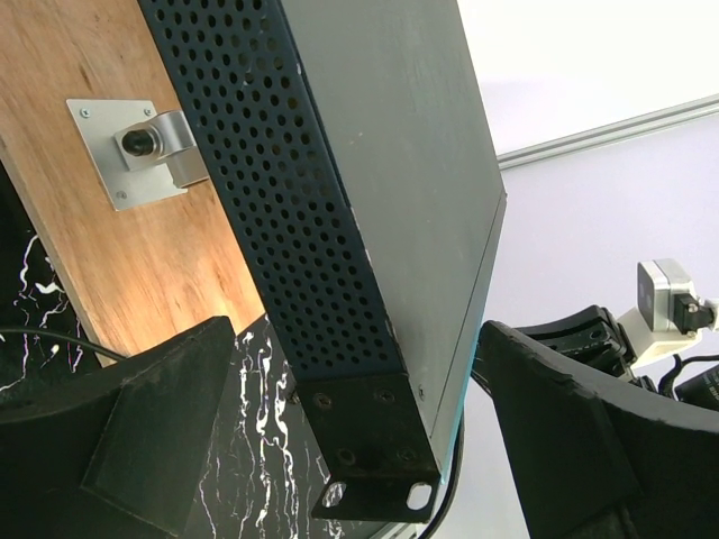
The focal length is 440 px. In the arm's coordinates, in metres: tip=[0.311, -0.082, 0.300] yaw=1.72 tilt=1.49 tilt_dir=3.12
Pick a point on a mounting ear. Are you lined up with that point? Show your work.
Mounting ear: at (371, 450)
Spot straight below the gripper: (355, 330)
Error right in the image: about 0.025 m
Error up in the image: about -0.036 m
Image right, in the arm's axes = (cos(yaw), sin(yaw)) = (cos(1.72), sin(1.72)) = (-0.149, 0.989)
Image up, in the arm's axes = (-sin(yaw), cos(yaw)) = (-0.989, -0.149)
Move = error right * image right + error up * image up = 0.025 * (-0.149, 0.989) + (-0.036) * (-0.989, -0.149) = (0.032, 0.030) m
Goal = tip + move = (0.311, -0.082) + (0.032, 0.030) = (0.343, -0.052) m
Length of the move = sqrt(0.032^2 + 0.030^2) = 0.044 m
Lined up (within 0.02 m)? 0.044 >= 0.02, so no
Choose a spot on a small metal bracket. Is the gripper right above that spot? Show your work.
Small metal bracket: at (136, 152)
Spot straight below the gripper: (355, 330)
Error right in the image: about 0.045 m, after correcting for the viewing angle (in raw pixels, the point is left of the landing spot)
Error up in the image: about 0.230 m
Image right, in the arm's axes = (cos(yaw), sin(yaw)) = (cos(1.72), sin(1.72)) = (-0.149, 0.989)
Image up, in the arm's axes = (-sin(yaw), cos(yaw)) = (-0.989, -0.149)
Move = error right * image right + error up * image up = 0.045 * (-0.149, 0.989) + 0.230 * (-0.989, -0.149) = (-0.234, 0.010) m
Goal = tip + move = (0.311, -0.082) + (-0.234, 0.010) = (0.077, -0.072) m
Length of the move = sqrt((-0.234)^2 + 0.010^2) = 0.234 m
Lined up (within 0.02 m)? 0.234 >= 0.02, so no
